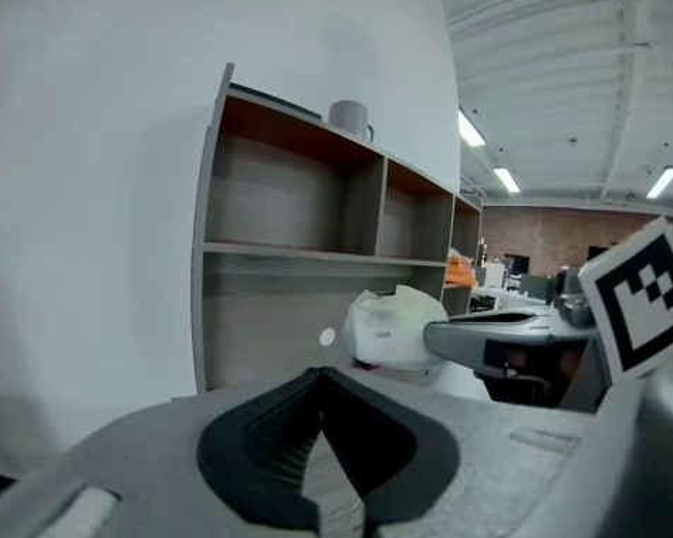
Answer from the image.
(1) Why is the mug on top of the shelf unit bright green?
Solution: The mug on top of the shelf unit is actually grey, not bright green.
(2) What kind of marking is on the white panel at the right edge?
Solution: A black-and-white square fiducial marker
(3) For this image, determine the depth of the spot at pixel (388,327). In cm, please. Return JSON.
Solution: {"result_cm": 18.4}
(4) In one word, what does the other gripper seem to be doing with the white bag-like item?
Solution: Holding
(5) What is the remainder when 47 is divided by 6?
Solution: The remainder is 5, since 6 times 7 is 42.
